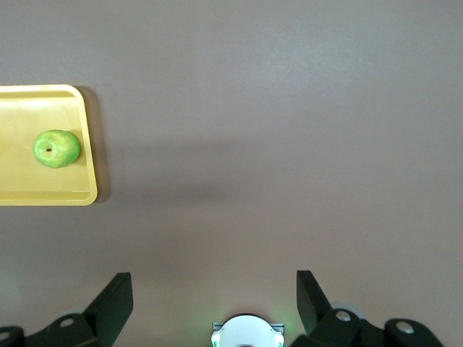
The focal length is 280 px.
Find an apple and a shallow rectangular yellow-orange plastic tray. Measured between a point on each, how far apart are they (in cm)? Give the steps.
Apple: pixel (56, 147), depth ≈ 55.9 cm
Shallow rectangular yellow-orange plastic tray: pixel (32, 110), depth ≈ 60.7 cm
Offset across the image ≈ 12.1 cm
Depth offset = 60.7 - 55.9 = 4.8 cm
Straight-line distance = √(offset across the image² + depth offset²) = √(12.1² + 4.8²) = 13.0 cm
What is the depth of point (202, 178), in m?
0.629
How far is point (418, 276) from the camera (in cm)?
66.0
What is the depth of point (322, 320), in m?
0.107
